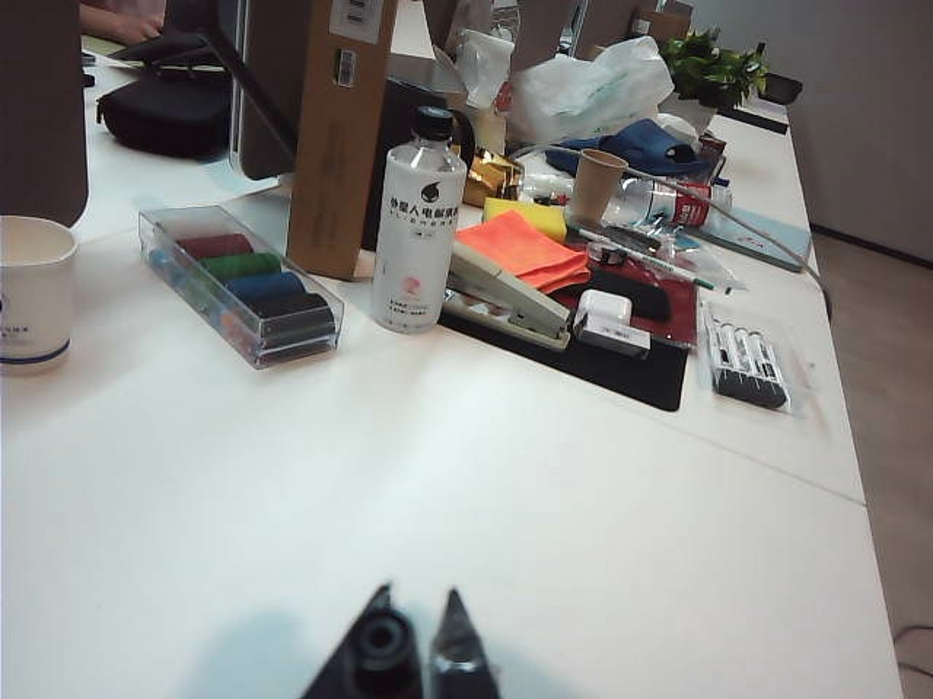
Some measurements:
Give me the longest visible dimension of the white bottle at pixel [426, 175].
19.1cm
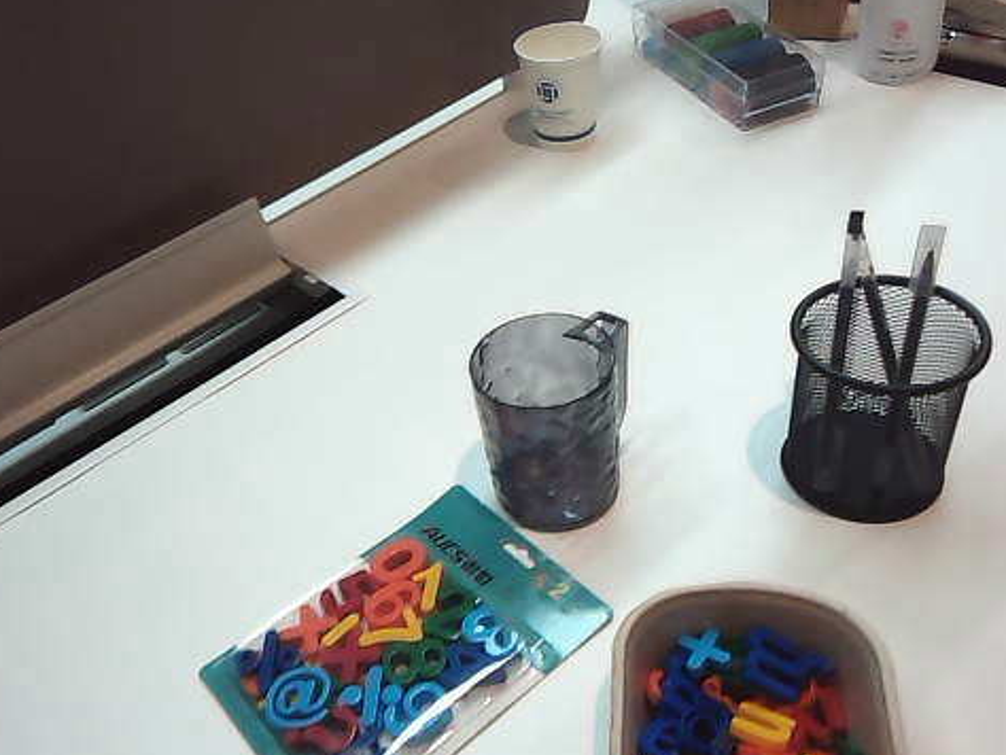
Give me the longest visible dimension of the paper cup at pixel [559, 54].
9.8cm
